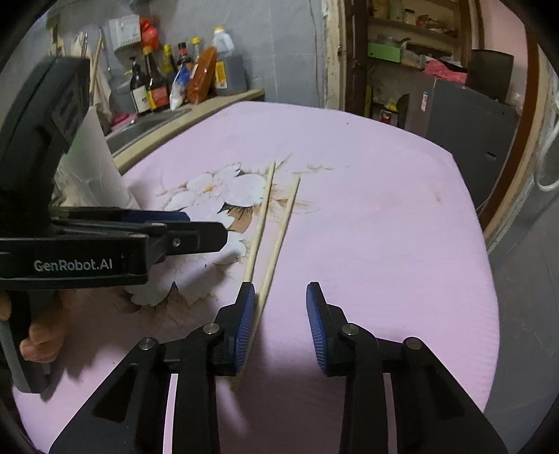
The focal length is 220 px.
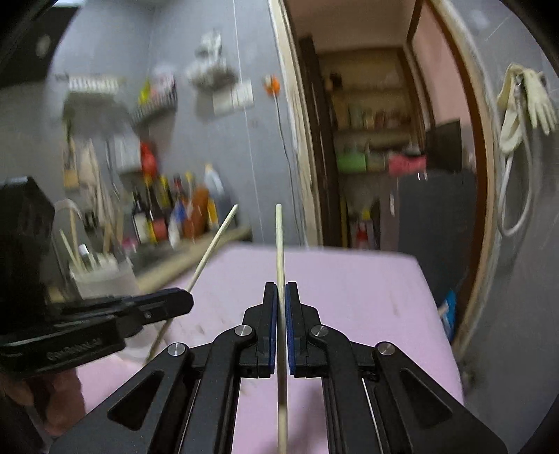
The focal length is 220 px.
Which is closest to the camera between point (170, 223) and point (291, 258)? Point (291, 258).
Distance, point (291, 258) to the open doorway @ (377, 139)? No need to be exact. 1666 millimeters.
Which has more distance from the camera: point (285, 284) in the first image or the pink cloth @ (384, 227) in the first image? The pink cloth @ (384, 227) in the first image.
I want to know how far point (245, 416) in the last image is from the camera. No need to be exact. 141 millimeters.
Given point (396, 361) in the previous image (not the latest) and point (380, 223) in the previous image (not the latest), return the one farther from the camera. Point (380, 223) in the previous image (not the latest).
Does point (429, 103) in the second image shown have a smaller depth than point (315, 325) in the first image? No.
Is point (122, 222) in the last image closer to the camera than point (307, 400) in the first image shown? No.
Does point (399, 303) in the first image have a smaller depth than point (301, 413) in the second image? Yes.
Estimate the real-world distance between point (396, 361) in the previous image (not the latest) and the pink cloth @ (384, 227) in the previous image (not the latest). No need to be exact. 119 millimeters.
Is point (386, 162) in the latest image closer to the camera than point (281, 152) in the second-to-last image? No.
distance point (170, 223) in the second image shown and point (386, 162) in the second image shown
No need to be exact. 1665 millimeters.
